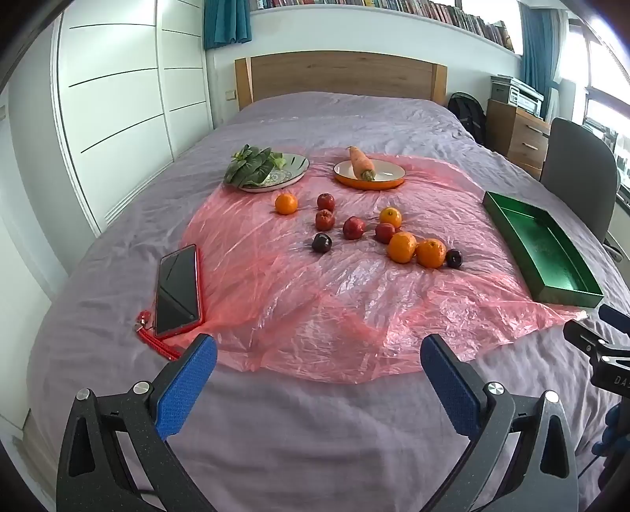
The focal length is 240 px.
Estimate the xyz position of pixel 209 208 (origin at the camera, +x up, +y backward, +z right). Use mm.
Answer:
(110, -425, -205)

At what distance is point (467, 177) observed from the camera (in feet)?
1.614

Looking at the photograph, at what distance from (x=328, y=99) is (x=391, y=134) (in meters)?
0.612

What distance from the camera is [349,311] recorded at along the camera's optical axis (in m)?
0.251

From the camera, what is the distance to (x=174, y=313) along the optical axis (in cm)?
26.5

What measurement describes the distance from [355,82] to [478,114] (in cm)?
97.5

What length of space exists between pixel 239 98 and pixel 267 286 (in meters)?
1.779

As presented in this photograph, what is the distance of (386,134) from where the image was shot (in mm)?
852

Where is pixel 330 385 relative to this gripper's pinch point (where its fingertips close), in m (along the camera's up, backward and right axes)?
(-0.073, -0.069, 0.013)

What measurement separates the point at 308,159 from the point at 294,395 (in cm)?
52.8

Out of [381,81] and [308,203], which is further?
[381,81]

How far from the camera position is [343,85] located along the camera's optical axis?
1347 millimetres

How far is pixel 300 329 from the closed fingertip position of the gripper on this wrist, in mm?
114

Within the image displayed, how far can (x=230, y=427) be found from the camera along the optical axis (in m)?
0.170

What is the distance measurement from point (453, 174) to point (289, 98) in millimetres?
1187

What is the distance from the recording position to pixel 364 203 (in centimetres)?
42.5

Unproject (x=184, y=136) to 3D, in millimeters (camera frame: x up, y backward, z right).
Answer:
(826, -1224, -843)

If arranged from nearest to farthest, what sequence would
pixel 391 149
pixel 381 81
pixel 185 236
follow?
pixel 185 236 → pixel 391 149 → pixel 381 81

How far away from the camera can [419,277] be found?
0.933 ft

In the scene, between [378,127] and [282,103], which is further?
[282,103]

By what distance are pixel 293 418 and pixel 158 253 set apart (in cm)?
34.0

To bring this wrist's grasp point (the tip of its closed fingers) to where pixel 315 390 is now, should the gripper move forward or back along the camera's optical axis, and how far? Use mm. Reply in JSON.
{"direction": "forward", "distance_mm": 66}

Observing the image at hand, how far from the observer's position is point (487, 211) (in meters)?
0.419

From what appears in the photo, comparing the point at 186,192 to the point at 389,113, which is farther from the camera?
the point at 389,113

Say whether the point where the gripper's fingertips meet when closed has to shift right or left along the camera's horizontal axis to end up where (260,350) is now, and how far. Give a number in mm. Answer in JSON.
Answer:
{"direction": "left", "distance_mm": 54}

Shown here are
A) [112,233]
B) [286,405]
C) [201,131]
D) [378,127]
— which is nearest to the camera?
[286,405]

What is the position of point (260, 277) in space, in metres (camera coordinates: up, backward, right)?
(-0.014, -0.295, -0.069)
